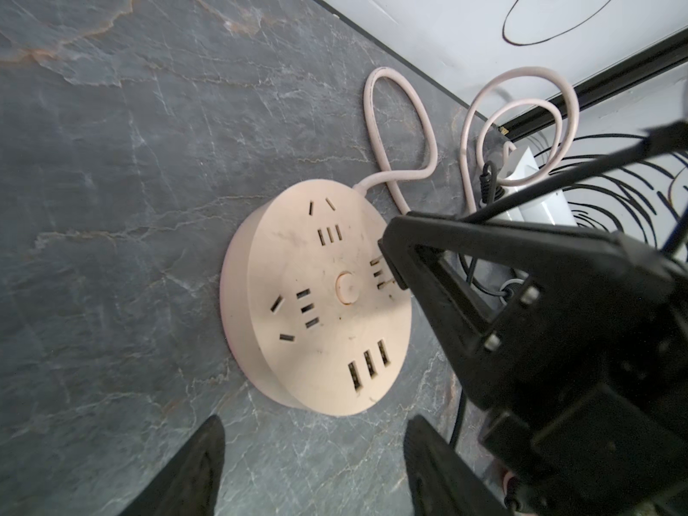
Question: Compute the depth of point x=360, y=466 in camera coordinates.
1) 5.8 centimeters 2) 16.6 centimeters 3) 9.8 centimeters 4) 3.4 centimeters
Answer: 2

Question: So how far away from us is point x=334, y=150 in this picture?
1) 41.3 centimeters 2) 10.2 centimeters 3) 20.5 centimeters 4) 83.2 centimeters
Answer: 3

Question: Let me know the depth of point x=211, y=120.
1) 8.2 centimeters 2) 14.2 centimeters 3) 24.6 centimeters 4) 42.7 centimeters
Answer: 2

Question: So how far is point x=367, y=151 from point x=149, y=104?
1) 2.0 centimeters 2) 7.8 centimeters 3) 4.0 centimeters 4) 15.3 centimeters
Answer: 4

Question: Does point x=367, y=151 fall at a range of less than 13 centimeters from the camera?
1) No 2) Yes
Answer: 1

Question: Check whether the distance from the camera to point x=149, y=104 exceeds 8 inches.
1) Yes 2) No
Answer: 2

